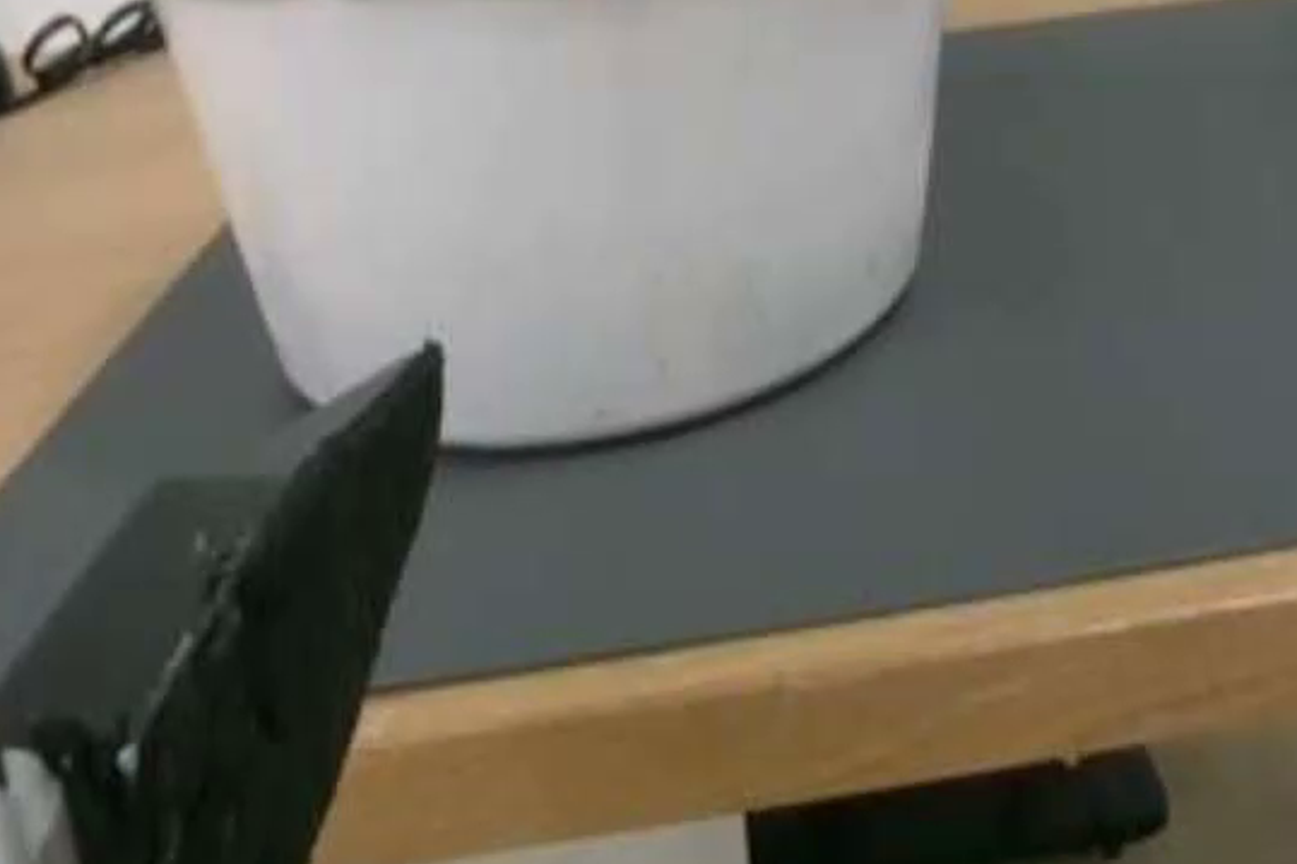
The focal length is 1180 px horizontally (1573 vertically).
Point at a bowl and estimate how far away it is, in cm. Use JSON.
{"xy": [573, 114], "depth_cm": 25.6}
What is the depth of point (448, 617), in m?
0.253
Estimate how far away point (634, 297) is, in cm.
28.1
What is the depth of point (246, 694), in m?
0.092
